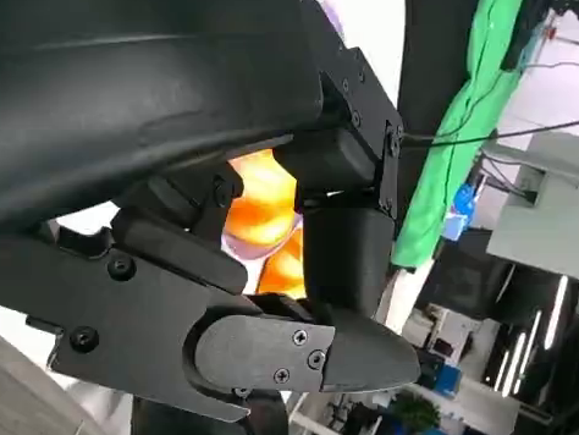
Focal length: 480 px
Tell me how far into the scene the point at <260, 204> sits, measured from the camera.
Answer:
33.8 centimetres.
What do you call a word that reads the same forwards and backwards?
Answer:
A palindrome
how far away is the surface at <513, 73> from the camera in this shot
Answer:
111.3 centimetres.
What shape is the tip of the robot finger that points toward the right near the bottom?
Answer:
It tapers to a rounded, blunt point.
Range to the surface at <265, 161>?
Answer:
33.3 centimetres.
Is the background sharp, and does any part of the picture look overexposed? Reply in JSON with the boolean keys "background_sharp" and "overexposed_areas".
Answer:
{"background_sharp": false, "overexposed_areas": true}
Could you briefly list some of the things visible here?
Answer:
Black robot hand, orange objects, green cloth, cables, ceiling lights
